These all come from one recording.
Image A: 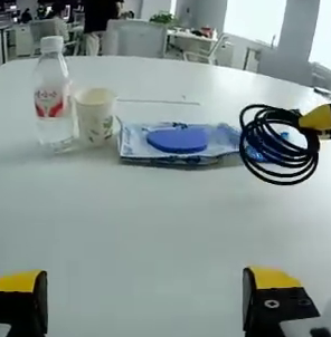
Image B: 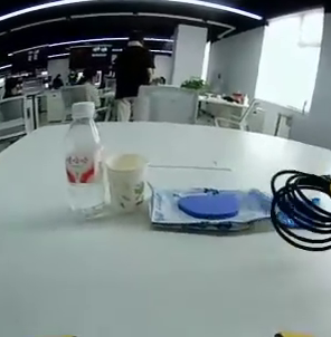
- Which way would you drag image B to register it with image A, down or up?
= up
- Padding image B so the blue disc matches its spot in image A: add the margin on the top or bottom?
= bottom
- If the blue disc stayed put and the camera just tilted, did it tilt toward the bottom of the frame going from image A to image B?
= no
